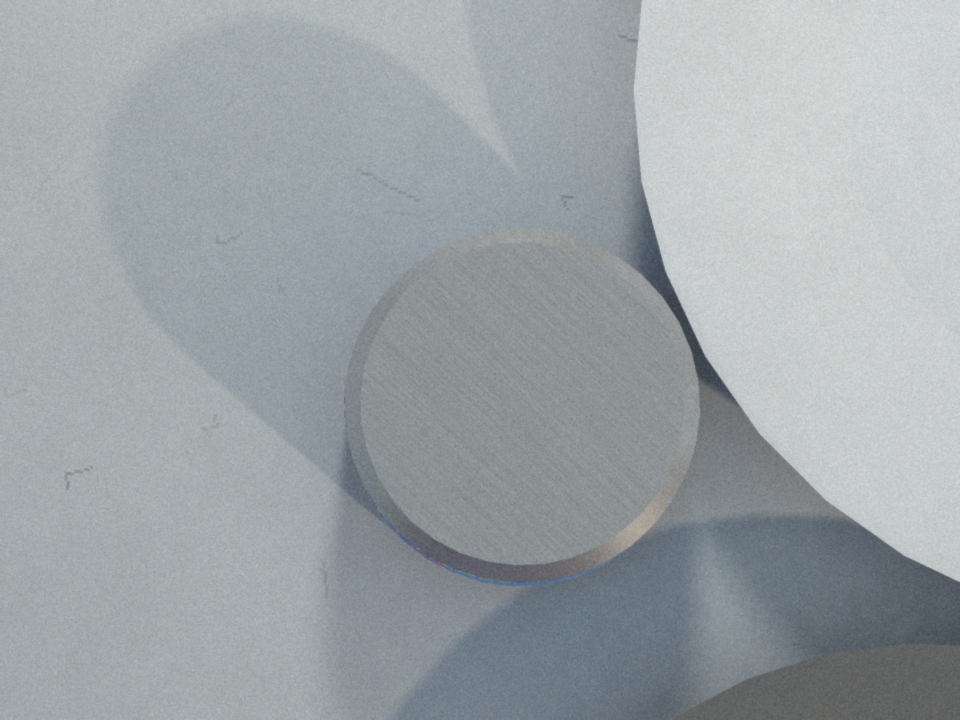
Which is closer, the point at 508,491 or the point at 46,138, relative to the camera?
the point at 508,491

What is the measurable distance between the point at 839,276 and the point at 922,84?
54 millimetres

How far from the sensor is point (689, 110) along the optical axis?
0.696 m

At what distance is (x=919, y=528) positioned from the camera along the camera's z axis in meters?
0.683

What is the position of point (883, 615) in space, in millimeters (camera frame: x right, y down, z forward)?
(100, 63, 703)

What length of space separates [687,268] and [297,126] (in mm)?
107

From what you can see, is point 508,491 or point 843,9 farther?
point 843,9

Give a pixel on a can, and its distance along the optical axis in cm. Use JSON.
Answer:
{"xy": [521, 406], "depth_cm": 67.3}

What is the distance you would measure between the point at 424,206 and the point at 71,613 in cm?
13.4

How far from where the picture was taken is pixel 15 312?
710 millimetres

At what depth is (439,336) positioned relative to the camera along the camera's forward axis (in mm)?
675

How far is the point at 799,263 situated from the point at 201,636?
0.174m

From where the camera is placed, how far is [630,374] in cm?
67.4

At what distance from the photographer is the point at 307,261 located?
0.712 metres

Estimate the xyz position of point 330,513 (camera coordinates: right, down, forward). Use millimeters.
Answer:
(-37, 38, 705)

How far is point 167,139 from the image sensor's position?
0.715 meters

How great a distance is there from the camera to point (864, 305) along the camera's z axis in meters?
0.703
